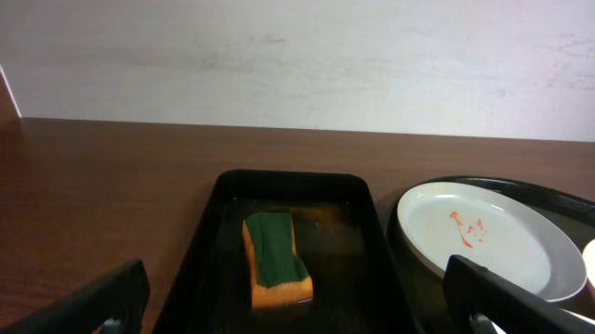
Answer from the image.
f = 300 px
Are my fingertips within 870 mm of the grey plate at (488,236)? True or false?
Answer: true
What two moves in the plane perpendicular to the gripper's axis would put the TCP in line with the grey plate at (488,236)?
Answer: right by 233 mm, down by 163 mm
